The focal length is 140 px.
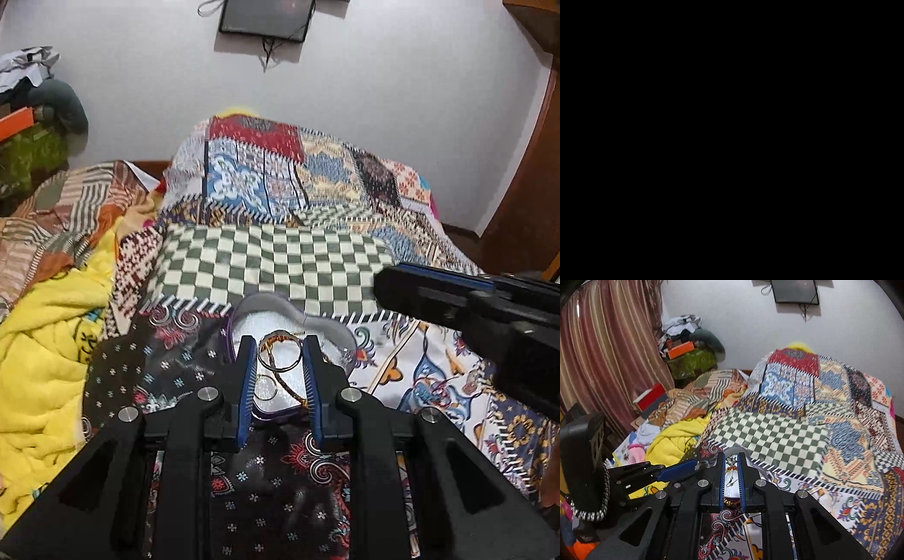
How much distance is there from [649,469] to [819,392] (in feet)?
1.783

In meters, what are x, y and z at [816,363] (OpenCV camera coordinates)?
(0.395, -0.266, 0.507)

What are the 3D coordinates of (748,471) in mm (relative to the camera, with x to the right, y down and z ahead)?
(12, 37, 91)

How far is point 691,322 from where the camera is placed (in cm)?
115.0

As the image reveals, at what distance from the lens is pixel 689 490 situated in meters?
0.069

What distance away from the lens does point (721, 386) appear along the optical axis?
919 mm

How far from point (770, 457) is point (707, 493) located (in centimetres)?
19.3

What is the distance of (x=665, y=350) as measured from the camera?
4.260ft

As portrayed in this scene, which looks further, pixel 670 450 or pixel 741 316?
pixel 741 316

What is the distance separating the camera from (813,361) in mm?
515

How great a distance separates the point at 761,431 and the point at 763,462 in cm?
6.8

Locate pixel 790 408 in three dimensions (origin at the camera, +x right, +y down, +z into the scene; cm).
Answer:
(20.0, -4.0, 43.3)

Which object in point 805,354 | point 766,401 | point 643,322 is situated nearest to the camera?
point 766,401

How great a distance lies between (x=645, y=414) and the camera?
91.7 cm

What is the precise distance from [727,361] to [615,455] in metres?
1.536

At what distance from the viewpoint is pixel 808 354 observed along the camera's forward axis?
0.538m

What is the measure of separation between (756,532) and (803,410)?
38.0 cm

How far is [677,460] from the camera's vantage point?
0.373 metres

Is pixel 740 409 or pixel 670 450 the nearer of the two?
pixel 670 450

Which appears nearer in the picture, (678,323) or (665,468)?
(665,468)

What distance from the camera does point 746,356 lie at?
1427 mm

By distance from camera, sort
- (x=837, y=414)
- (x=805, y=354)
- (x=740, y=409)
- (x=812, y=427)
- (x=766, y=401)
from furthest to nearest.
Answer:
(x=805, y=354) → (x=740, y=409) → (x=766, y=401) → (x=837, y=414) → (x=812, y=427)

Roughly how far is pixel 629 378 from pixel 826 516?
179.8cm
